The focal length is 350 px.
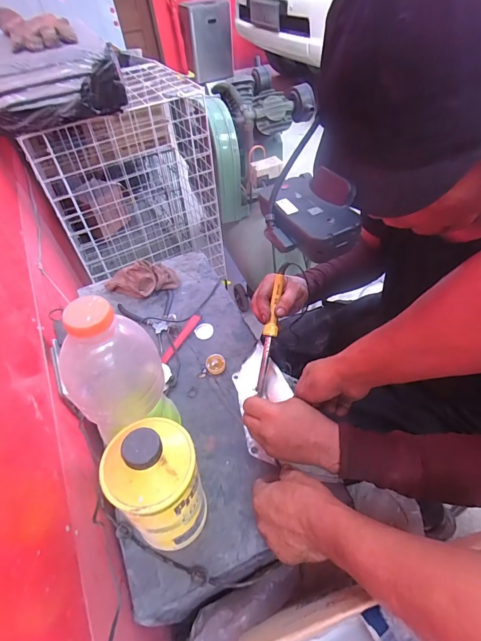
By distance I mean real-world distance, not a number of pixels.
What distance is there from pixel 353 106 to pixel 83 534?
1.558ft

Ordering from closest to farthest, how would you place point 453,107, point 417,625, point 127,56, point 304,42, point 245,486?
point 453,107 → point 417,625 → point 245,486 → point 127,56 → point 304,42

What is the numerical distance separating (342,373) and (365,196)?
0.737ft

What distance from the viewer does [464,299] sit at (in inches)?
11.33

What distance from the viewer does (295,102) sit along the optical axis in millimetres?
1018

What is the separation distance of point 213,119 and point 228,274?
1.899ft

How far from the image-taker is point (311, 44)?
2245 millimetres

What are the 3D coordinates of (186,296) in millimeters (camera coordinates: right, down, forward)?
(-112, -50, 722)

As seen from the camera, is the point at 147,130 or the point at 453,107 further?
the point at 147,130

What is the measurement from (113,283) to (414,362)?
59.5cm

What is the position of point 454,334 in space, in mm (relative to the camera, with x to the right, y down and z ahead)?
(187, 12, 303)

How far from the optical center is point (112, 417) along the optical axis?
0.334 metres

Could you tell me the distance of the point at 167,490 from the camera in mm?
309

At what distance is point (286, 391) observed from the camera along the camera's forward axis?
551 mm

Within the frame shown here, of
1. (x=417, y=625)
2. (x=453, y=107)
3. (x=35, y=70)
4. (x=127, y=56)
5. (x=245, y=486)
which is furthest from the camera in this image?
(x=127, y=56)

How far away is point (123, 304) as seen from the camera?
2.325 feet

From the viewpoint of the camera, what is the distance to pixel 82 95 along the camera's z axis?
731 mm

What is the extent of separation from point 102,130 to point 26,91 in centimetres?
46.5

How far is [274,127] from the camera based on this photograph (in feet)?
3.420

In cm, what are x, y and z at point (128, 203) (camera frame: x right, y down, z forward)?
(-43.3, -45.3, 134.3)

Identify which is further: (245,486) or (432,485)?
(245,486)

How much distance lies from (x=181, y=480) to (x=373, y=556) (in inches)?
6.88

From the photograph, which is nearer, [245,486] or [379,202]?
[379,202]
